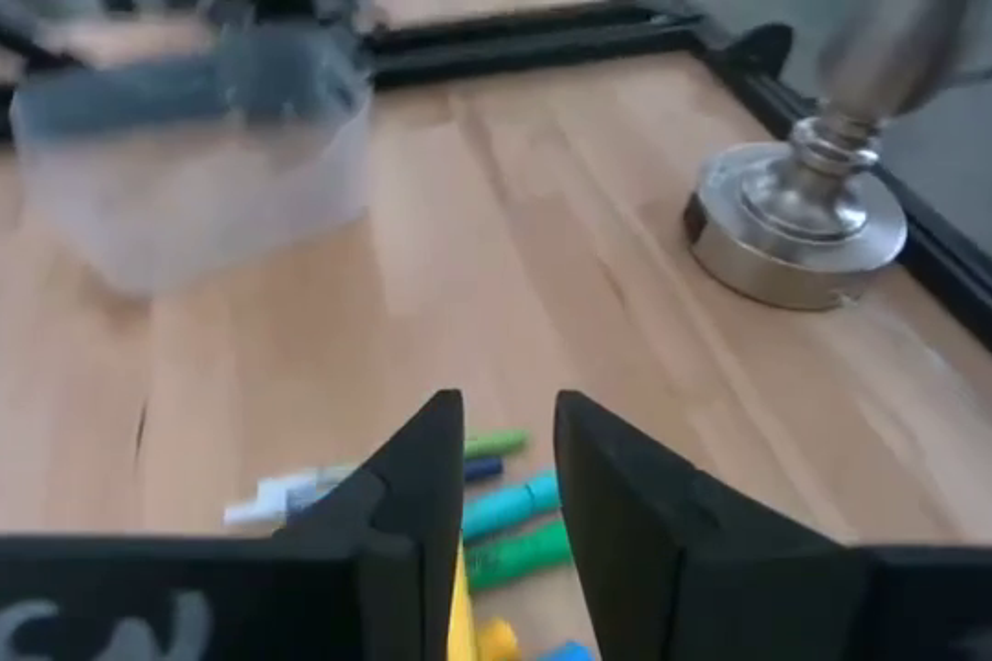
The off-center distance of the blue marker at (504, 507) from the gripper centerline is 1.7 centimetres to the right.
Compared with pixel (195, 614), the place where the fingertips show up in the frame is higher.
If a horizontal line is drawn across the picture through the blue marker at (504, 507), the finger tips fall above it.
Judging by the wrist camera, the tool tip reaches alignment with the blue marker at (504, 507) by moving down.
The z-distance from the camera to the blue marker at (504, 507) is 27.4 centimetres.
